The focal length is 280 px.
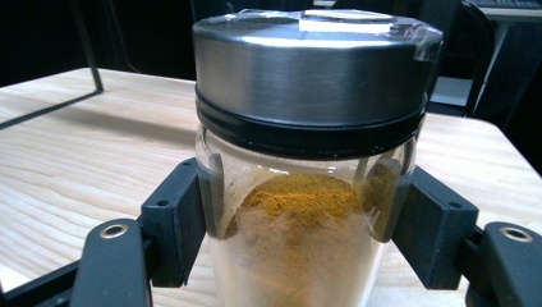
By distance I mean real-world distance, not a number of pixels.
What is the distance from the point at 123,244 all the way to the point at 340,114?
5.4 cm

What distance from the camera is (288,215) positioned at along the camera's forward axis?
65 mm

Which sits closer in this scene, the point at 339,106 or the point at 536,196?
the point at 339,106

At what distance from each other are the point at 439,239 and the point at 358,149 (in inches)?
1.41

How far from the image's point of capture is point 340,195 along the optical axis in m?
0.064

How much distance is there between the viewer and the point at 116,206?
224 mm

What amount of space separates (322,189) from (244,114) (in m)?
0.024

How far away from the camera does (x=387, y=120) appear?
60 millimetres

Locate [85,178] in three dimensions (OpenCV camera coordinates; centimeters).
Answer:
(-17.2, 2.3, 25.7)

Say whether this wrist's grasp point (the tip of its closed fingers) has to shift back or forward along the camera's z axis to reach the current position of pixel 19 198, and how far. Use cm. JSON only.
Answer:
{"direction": "forward", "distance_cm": 12.0}

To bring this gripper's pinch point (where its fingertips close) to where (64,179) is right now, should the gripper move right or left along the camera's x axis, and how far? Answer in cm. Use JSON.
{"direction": "left", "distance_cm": 19.9}

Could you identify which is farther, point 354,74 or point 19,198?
point 19,198

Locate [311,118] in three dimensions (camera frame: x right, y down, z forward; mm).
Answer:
(8, -7, 57)

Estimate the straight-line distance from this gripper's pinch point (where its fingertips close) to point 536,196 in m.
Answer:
0.257

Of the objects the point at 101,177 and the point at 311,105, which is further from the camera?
the point at 101,177

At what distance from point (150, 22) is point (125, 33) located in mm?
140

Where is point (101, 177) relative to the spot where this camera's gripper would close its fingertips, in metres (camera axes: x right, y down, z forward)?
(-0.167, 0.016, 0.147)

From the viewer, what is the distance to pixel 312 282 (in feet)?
0.240

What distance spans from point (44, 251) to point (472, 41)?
0.804 meters

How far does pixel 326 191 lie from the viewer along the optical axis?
6.3cm

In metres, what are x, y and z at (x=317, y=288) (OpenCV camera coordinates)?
(0.013, 0.036, 0.074)

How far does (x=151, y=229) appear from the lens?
0.070 m

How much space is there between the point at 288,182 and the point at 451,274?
53 millimetres

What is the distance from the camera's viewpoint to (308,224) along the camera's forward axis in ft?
0.216

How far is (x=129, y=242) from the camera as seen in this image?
0.198 ft
